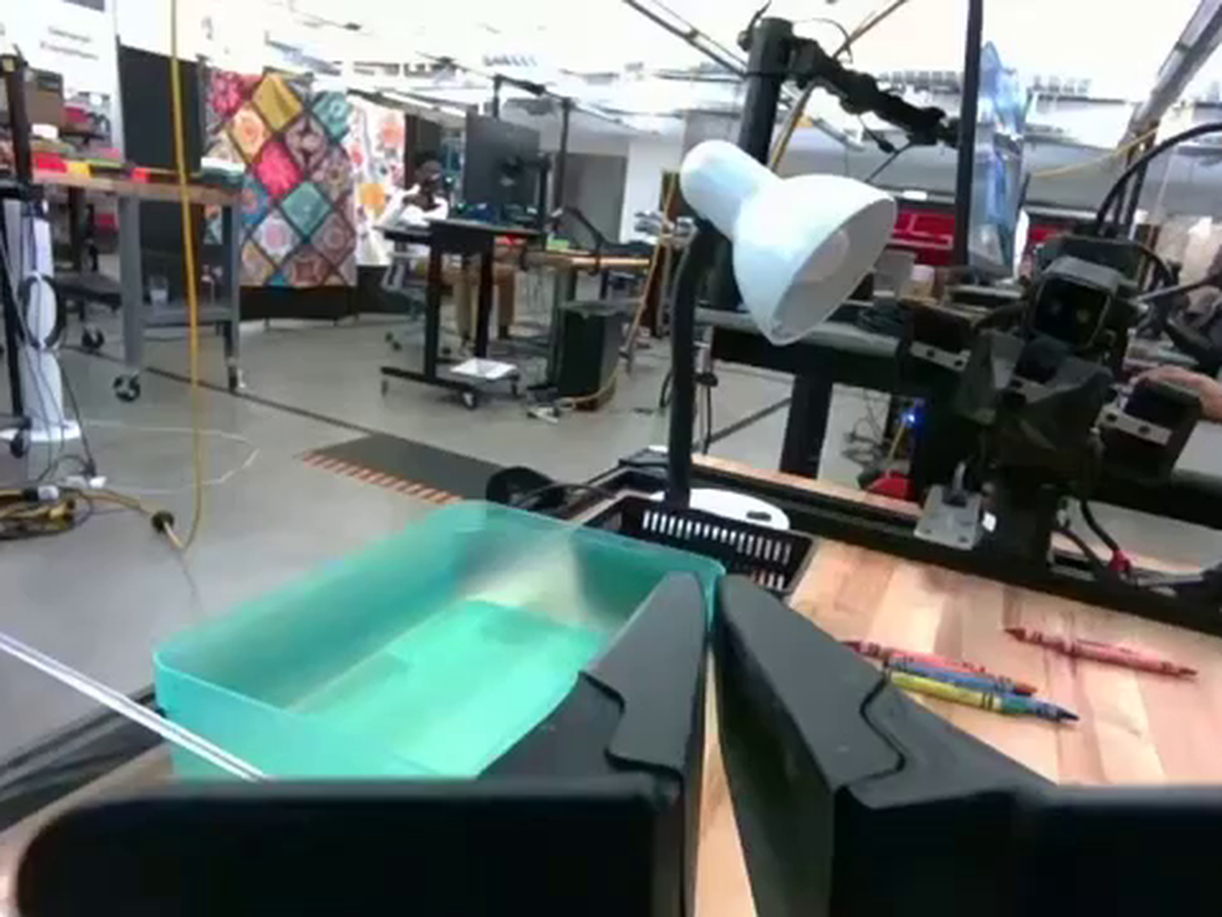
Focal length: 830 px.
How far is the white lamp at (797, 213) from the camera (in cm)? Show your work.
Physical span ≈ 9.7 cm
Edge pixels: (732, 250), (856, 181)
Apparent span = √((856 - 732)² + (250 - 181)²) = 142 px
Depth = focal length · physical span / apparent span = 830 · 9.7 / 142 = 56.7 cm
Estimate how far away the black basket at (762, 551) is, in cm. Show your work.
Physical span ≈ 15.6 cm
Edge pixels: (598, 516), (803, 568)
Apparent span = √((803 - 598)² + (568 - 516)²) = 211 px
Depth = focal length · physical span / apparent span = 830 · 15.6 / 211 = 61.4 cm
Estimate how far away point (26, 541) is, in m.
2.45
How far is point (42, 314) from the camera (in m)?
2.99
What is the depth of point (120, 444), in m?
3.30
